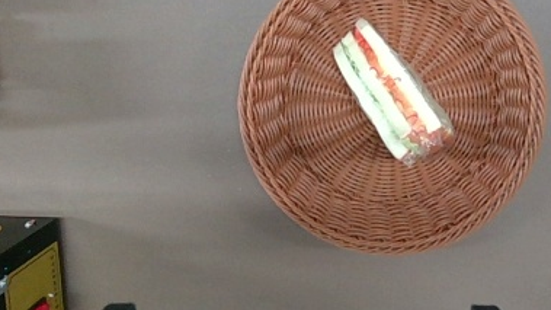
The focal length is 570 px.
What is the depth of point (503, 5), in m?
0.514
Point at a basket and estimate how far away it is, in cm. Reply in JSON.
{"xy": [319, 155], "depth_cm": 59.3}
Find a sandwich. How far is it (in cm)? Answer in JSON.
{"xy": [412, 124], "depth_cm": 47.0}
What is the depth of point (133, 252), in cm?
63.1
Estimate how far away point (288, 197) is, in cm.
56.3
